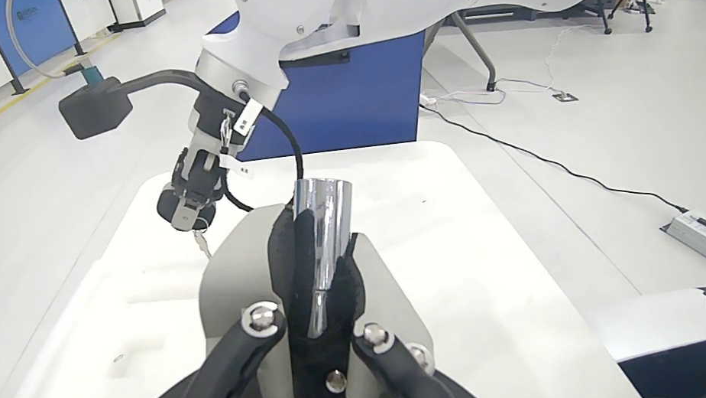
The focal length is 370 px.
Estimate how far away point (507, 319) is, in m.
0.389
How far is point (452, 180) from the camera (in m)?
0.605
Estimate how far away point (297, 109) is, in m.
0.729
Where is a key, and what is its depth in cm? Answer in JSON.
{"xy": [201, 239], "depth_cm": 41.2}
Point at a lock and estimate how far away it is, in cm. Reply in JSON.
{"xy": [323, 248], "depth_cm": 12.2}
